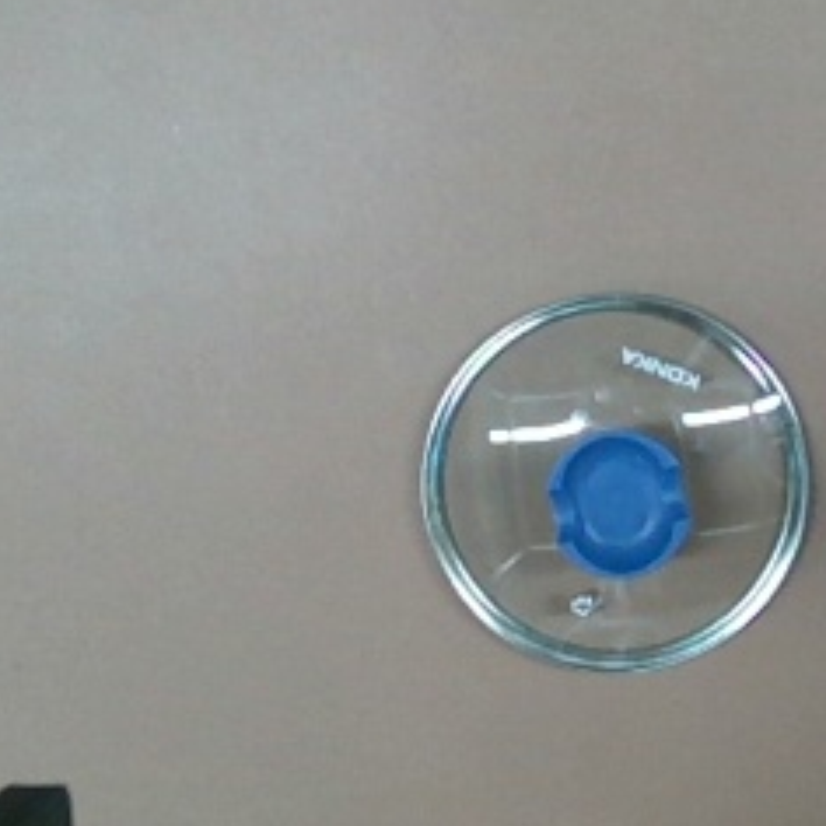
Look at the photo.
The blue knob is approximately five centimetres in width.
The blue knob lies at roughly fifty-six centimetres from the camera.
